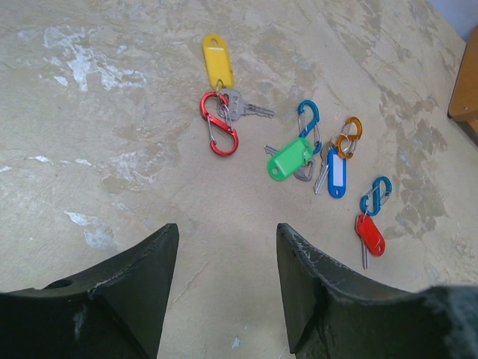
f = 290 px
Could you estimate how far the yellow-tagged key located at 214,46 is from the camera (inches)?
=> 9.3 inches
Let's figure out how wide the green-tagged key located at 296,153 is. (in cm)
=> 2.2 centimeters
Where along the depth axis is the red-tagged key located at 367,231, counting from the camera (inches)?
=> 11.1 inches
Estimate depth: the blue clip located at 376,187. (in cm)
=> 29.5 centimeters
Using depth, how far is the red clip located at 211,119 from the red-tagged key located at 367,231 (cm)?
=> 18.4 centimeters
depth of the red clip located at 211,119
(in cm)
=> 22.3 centimeters
